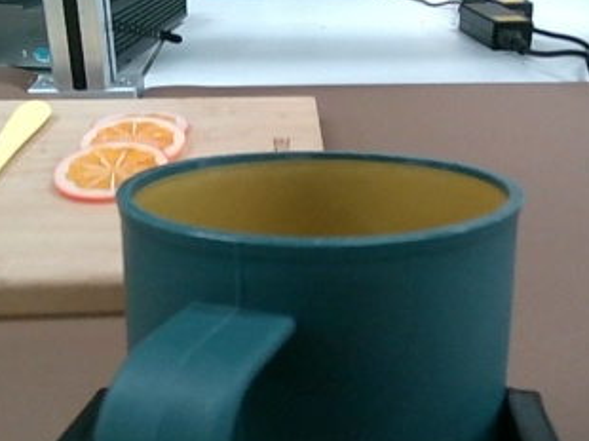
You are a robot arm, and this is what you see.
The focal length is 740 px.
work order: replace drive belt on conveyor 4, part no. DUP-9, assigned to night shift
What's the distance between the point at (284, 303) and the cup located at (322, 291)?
Roughly 0.6cm in a straight line.
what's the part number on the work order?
DUP-9
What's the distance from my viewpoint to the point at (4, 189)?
Maybe 37.6cm.
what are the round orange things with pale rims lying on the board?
orange slices, maybe fake ones
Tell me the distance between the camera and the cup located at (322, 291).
Estimated at 11.0cm.
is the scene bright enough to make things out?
yes, it's well lit and things are easy to make out.
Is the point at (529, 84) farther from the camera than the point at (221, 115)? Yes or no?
yes
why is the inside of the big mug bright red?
it isn't red, the inside of the mug is a mustard yellow.
